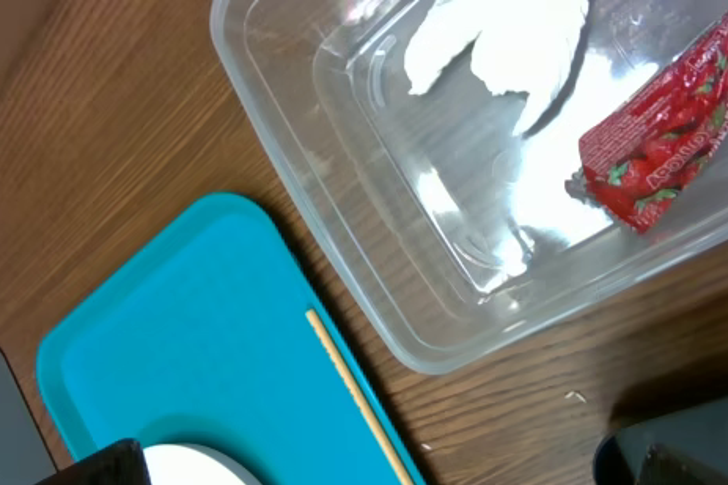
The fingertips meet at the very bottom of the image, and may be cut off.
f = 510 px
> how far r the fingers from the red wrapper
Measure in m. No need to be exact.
0.19
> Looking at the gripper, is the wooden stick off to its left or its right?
left
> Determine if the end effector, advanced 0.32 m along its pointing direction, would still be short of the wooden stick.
no
